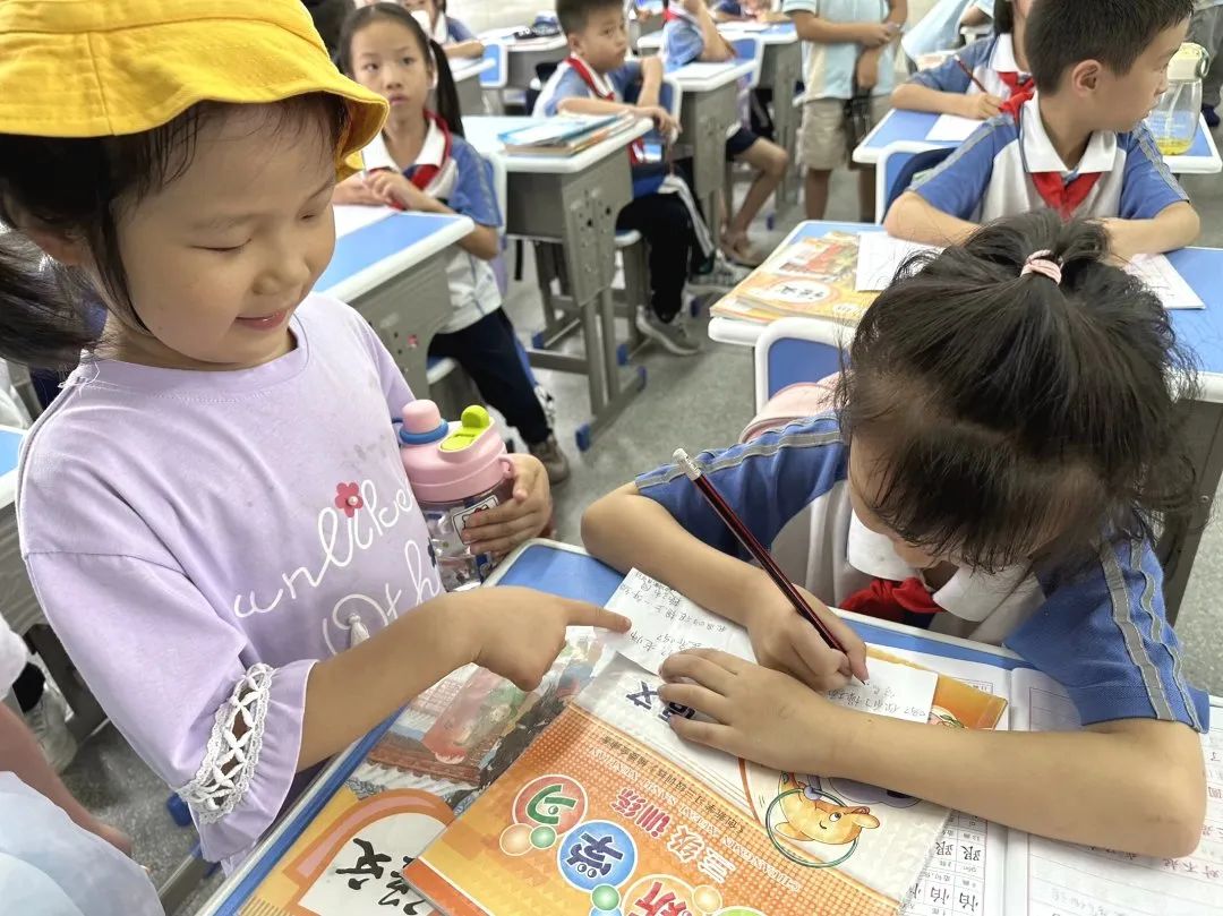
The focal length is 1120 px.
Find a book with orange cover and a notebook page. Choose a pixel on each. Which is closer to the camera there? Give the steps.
Book with orange cover: pixel (803, 284), depth ≈ 116.9 cm
Notebook page: pixel (721, 634), depth ≈ 73.2 cm
Compare the depths: 73.2 < 116.9
Closer: notebook page
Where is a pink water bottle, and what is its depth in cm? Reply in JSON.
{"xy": [455, 482], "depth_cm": 79.8}
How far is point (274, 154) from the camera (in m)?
0.596
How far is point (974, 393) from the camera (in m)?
0.639
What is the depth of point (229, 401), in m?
0.691
